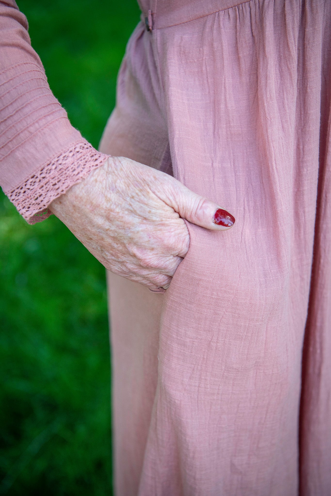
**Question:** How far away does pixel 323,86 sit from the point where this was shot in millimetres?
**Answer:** 417

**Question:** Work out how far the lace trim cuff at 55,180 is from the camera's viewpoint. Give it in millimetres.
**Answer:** 392

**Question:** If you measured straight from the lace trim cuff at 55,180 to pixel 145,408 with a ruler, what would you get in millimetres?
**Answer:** 274

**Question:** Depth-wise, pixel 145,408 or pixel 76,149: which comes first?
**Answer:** pixel 76,149

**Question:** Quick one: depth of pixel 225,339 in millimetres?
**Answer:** 419

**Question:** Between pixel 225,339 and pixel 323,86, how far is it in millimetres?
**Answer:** 227

